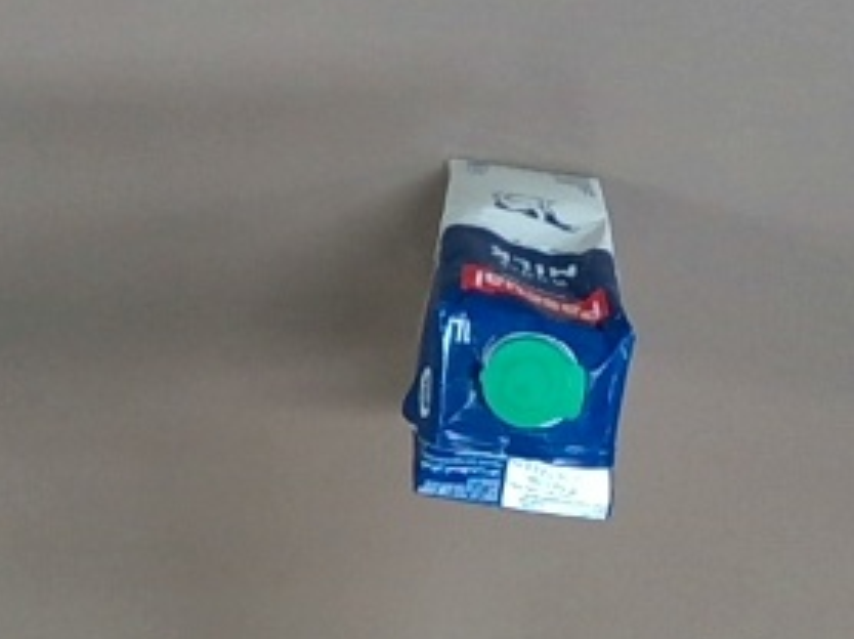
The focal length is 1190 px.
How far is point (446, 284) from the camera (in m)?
0.429
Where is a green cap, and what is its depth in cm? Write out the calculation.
Pixel: (529, 379)
Opposite edges: (480, 380), (585, 380)
Size in pixels = 585 − 480 = 105 px
Real size ≈ 3.5 cm
Depth = focal length × real size ÷ size in pixels = 1190 × 3.5 ÷ 105 = 39.7 cm
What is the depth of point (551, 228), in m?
0.506
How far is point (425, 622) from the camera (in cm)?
66.1
